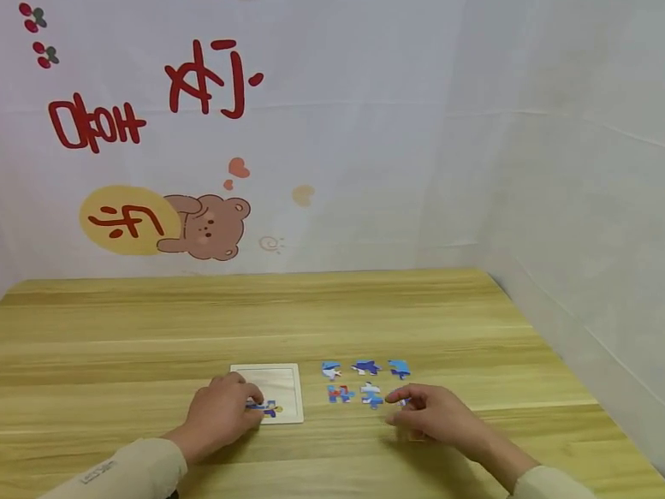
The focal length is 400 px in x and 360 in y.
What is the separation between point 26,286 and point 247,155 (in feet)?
1.734

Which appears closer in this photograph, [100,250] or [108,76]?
[108,76]

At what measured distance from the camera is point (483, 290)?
86.1 cm

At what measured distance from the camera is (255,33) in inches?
21.65

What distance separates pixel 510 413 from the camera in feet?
2.081

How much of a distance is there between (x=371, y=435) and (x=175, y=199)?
52.2 centimetres

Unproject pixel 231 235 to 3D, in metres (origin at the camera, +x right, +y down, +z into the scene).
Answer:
(-0.199, -0.031, 0.768)

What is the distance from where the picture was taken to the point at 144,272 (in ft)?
2.541

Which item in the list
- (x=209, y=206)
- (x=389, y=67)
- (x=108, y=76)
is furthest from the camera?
(x=209, y=206)

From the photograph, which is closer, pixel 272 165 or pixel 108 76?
pixel 108 76

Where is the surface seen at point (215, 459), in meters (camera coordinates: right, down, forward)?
(-0.149, 0.300, 0.499)

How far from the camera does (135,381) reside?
590 millimetres

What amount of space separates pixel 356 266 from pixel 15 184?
25.66 inches

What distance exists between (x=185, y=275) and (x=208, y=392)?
0.357m

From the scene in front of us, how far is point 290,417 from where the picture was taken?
570 millimetres

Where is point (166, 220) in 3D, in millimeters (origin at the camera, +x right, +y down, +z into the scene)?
(-308, -60, 712)

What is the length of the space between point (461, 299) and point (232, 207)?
0.500 metres

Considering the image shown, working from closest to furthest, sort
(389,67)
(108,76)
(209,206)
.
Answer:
(108,76) → (389,67) → (209,206)

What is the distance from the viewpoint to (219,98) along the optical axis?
1.945ft

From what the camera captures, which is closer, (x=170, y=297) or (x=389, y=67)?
(x=389, y=67)

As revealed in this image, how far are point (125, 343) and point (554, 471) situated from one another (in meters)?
0.608

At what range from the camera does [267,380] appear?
617mm

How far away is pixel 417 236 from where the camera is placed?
849 millimetres
